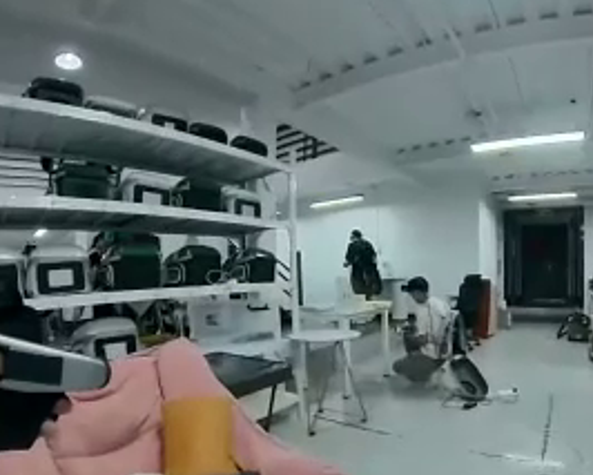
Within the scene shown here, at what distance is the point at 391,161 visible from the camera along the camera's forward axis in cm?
501.7

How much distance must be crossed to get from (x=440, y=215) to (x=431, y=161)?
968 mm

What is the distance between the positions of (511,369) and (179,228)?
3.640m

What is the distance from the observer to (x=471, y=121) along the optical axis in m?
3.806

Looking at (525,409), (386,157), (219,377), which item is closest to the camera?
(219,377)

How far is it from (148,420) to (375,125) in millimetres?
4185

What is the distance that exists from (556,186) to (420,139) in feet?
8.072

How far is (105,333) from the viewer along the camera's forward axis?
1722 millimetres

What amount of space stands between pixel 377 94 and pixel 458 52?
133.3 cm

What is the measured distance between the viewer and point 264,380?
1403 mm

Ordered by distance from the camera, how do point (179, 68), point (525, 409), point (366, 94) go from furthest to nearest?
point (366, 94) → point (179, 68) → point (525, 409)

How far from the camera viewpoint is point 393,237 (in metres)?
5.717

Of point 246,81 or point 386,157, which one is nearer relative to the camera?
point 246,81

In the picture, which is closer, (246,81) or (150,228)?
(150,228)

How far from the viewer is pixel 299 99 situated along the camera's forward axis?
353.0 cm

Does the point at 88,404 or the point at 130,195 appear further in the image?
the point at 130,195

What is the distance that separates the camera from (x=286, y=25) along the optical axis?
263.3 cm

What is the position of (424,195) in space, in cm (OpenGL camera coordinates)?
(208.6, 76.6, -539.8)

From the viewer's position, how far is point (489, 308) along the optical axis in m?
4.736

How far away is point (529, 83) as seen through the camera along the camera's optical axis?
2.789 m

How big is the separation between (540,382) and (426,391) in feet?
3.993

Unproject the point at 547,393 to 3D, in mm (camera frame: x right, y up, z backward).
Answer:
(2186, -1325, -2193)

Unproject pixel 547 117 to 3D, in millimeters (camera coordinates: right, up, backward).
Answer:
(2822, 1598, -3289)
